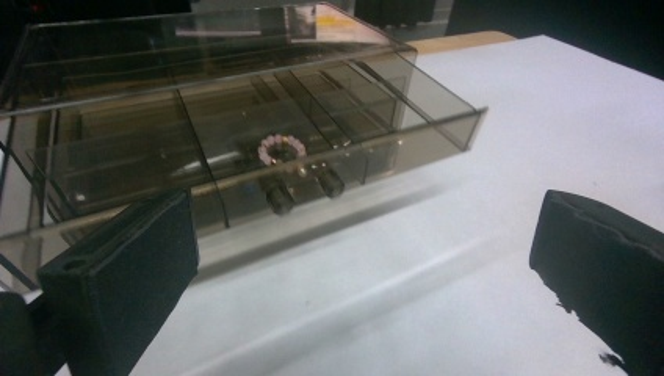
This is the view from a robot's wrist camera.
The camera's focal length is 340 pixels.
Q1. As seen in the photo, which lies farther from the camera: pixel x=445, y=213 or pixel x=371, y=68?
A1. Pixel x=445, y=213.

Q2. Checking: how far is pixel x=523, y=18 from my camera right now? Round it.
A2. Approximately 1.00 m.

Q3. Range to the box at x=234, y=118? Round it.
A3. Approximately 0.20 m.

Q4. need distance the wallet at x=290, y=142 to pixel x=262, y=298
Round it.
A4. No wallet in view.

